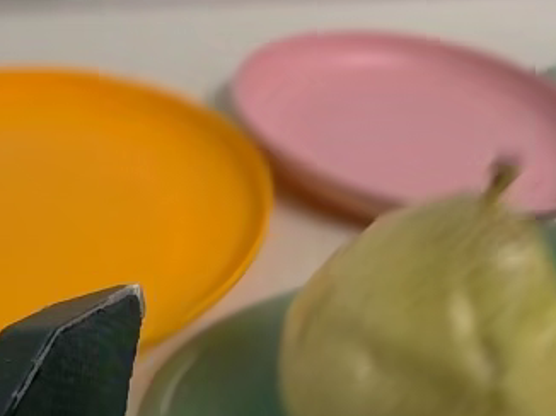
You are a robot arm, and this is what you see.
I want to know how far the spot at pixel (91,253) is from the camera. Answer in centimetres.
25.4 centimetres
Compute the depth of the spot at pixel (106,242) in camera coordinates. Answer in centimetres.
26.0 centimetres
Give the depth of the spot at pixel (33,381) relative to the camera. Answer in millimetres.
68 millimetres
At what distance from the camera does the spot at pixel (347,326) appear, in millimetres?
149 millimetres
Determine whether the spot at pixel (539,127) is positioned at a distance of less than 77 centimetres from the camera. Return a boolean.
True
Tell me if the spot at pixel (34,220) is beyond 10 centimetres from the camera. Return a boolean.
True
